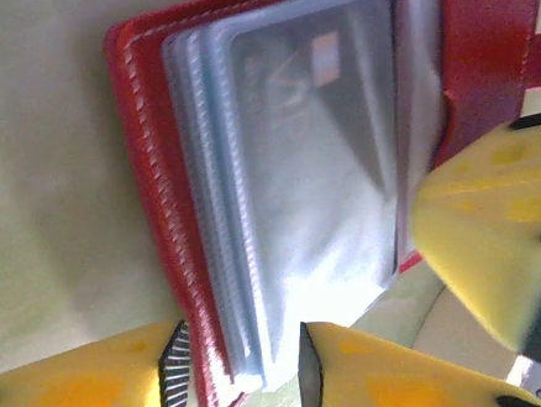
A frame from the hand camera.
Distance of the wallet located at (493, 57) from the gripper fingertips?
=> about 5.1 in
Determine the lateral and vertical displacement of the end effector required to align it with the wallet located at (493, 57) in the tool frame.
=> 3.3 in to the right, 0.9 in up
